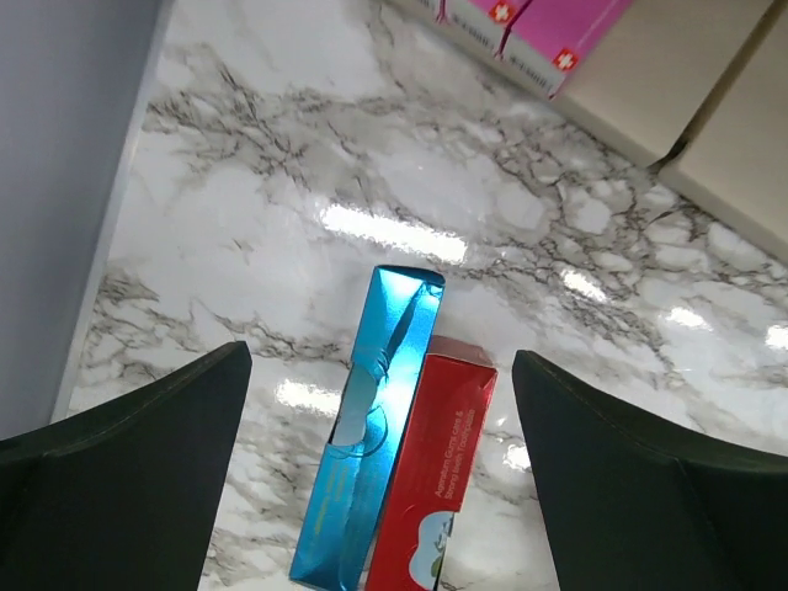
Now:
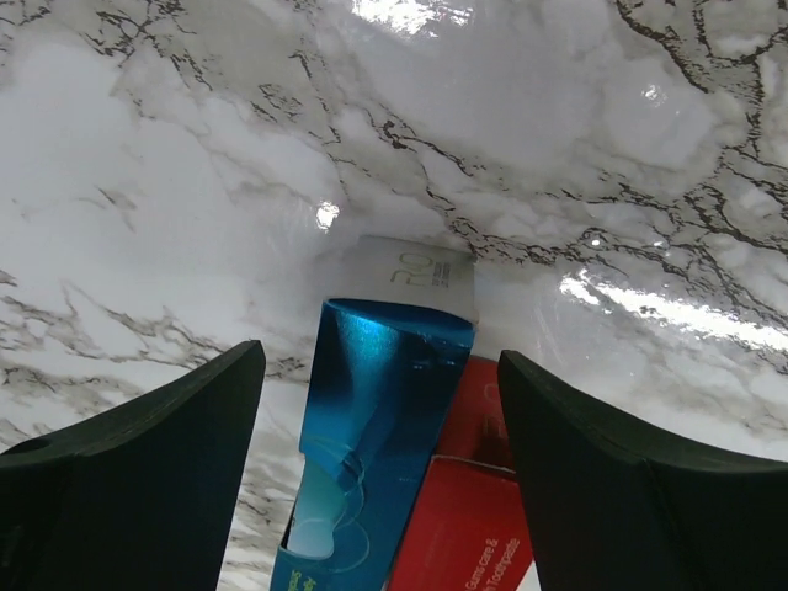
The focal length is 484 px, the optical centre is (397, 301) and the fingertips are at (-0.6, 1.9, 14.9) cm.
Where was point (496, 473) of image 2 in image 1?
[461, 362]
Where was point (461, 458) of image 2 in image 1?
[442, 354]
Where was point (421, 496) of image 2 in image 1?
[420, 383]
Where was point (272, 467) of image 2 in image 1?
[306, 433]
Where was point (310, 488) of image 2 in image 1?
[353, 388]
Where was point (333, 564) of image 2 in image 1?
[362, 448]
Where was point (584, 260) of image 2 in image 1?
[496, 276]
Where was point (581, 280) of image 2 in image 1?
[496, 287]
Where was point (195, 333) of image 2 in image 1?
[271, 329]
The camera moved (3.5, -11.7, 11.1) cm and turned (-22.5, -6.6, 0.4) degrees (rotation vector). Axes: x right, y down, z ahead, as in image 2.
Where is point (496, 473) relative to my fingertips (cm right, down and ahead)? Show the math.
Same point in image 1: (461, 362)
Lens distortion: small
With the camera's turn undone = (461, 362) rotated by (22.5, 6.6, -0.4) degrees = (522, 167)
Parallax in y = 167 - 473 = -306 px
Pixels from centre = 167 - 301 = -134 px
Depth = (focal length * move down - pixels from centre * move ahead) / parallax = (484 * (-11.7) - (-134) * 11.1) / (-306) = (-5662.8 - (-1487.4)) / (-306) = -4175.4 / (-306) = 13.6 cm
Right of the camera = (x - centre x) * depth / focal length = (496 - 397) * 13.6 / 484 = 2.8 cm
Down from the camera = (y - centre y) * depth / focal length = (473 - 301) * 13.6 / 484 = 4.8 cm
Offset = (right, down, depth) - fingertips = (2.8, 4.8, 13.6) - (-0.6, 1.9, 14.9) = (3.4, 2.9, -1.3) cm
Between the fingers? maybe
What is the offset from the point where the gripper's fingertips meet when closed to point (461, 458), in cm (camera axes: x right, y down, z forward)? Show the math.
Same point in image 1: (442, 354)
Lens distortion: small
With the camera's turn undone = (442, 354) rotated by (22.5, 6.6, -0.4) degrees = (502, 158)
Parallax in y = 158 - 458 = -300 px
Pixels from centre = 158 - 301 = -143 px
Depth = (focal length * move down - pixels from centre * move ahead) / parallax = (484 * (-11.7) - (-143) * 11.1) / (-300) = (-5662.8 - (-1587.3)) / (-300) = -4075.5 / (-300) = 13.6 cm
Right of the camera = (x - centre x) * depth / focal length = (461 - 397) * 13.6 / 484 = 1.8 cm
Down from the camera = (y - centre y) * depth / focal length = (458 - 301) * 13.6 / 484 = 4.4 cm
Offset = (right, down, depth) - fingertips = (1.8, 4.4, 13.6) - (-0.6, 1.9, 14.9) = (2.4, 2.5, -1.3) cm
Between the fingers? maybe
